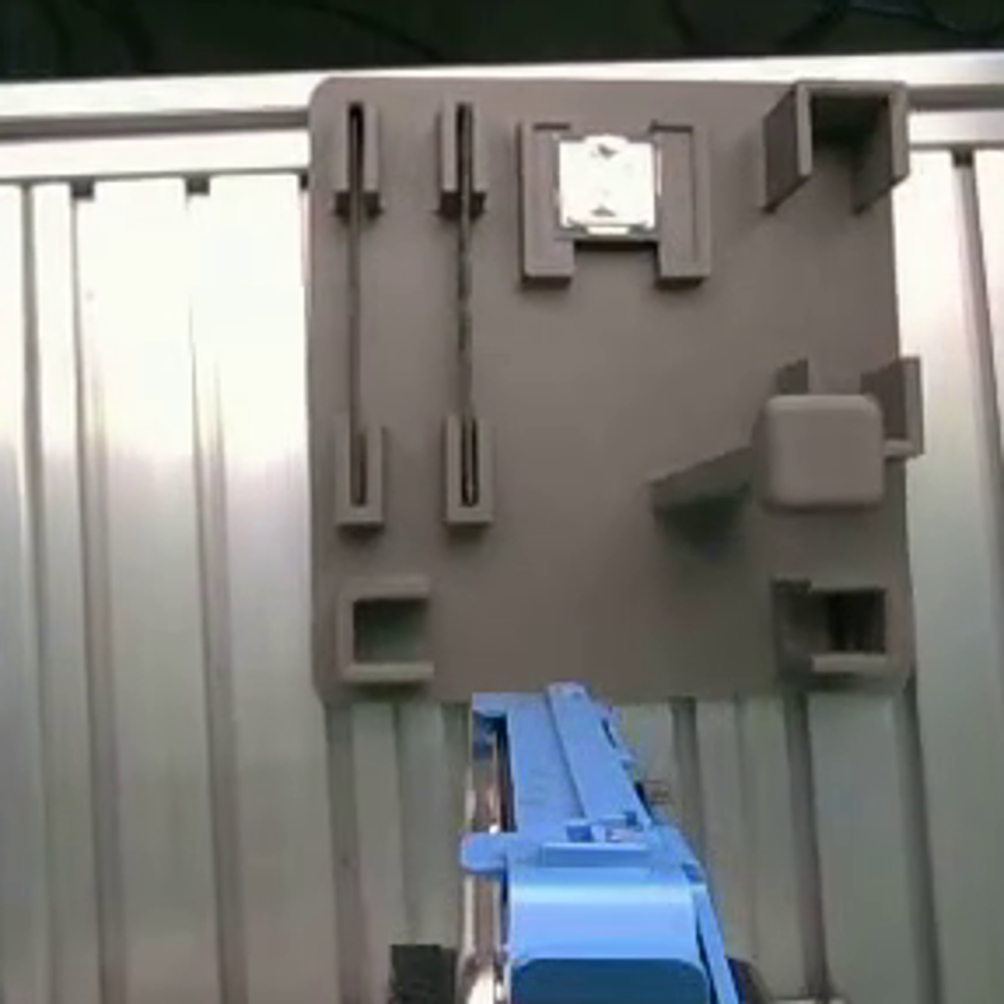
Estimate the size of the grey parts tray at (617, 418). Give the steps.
Physical size ≈ 21.4 cm
Edge pixels: (613, 82), (613, 694)
Size in pixels = 694 - 82 = 612 px
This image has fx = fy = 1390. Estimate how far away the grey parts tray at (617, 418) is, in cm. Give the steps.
Distance from the camera = focal length * physical size / size in pixels = 1390 * 21.4 / 612 = 48.6 cm
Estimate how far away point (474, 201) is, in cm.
47.0
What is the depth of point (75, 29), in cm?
130.9
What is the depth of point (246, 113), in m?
0.487
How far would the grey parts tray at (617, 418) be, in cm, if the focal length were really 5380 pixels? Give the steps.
Distance from the camera = focal length * physical size / size in pixels = 5380 * 21.4 / 612 = 188.1 cm
